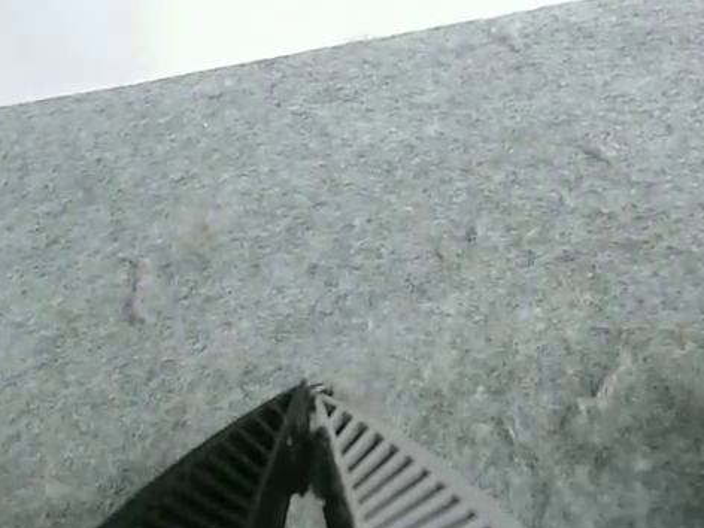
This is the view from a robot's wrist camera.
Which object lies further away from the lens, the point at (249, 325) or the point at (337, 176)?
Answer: The point at (337, 176).
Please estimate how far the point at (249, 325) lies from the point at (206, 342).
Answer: 0.018 m.
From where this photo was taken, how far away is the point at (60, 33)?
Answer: 0.413 m.
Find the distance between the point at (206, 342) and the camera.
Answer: 0.262 m.
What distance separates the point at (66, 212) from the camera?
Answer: 0.343 m.
